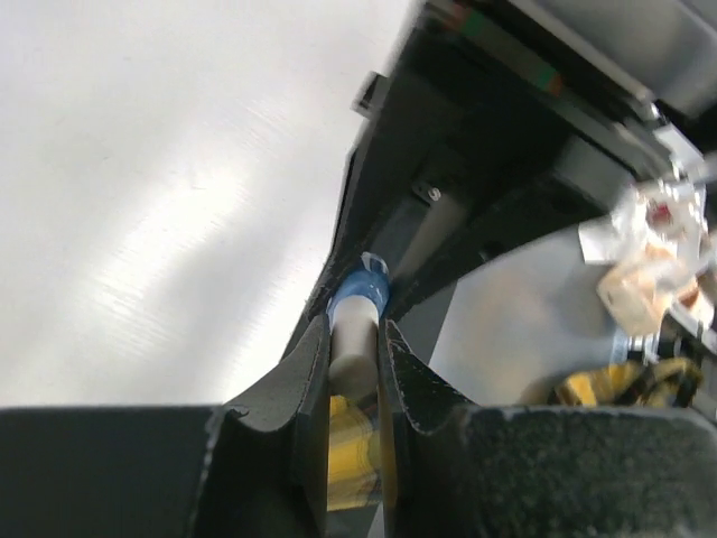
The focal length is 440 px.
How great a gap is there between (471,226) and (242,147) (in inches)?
14.03

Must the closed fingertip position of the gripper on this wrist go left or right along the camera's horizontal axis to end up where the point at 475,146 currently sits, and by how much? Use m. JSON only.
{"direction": "right", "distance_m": 0.039}

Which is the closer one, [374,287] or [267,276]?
[374,287]

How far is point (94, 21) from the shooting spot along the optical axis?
390mm

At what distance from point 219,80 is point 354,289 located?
1.215 feet

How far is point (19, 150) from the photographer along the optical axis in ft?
1.147

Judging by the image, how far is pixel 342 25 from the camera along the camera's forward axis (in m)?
0.527

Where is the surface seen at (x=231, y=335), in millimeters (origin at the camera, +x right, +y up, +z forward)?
(-122, -56, 413)

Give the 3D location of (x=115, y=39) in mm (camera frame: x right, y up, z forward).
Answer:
(-224, 215, 397)

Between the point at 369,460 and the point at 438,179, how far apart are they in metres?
0.306

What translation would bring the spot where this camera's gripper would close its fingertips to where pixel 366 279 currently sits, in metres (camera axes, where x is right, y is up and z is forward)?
(0.004, 0.016, 0.022)

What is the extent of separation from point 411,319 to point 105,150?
350 millimetres

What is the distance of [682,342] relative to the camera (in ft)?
2.668

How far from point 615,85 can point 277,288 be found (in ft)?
1.217

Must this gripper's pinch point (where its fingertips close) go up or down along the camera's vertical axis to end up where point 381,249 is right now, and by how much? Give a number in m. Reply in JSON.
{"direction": "up", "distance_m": 0.028}

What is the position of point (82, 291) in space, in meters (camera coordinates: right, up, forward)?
(-0.229, -0.013, 0.358)

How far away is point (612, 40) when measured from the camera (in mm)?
98

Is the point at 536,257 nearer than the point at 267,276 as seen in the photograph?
No

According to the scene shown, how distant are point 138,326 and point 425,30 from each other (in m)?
0.356

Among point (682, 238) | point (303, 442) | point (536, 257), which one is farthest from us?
point (682, 238)

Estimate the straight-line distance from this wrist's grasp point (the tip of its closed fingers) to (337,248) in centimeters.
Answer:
3.4

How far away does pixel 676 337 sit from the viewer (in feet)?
2.603

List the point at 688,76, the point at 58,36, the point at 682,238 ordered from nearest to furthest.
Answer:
the point at 688,76 → the point at 58,36 → the point at 682,238

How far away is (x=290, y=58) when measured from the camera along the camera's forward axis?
48.5 centimetres

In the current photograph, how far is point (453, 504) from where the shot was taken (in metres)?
0.041

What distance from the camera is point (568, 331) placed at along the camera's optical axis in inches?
25.87

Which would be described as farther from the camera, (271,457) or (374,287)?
(374,287)
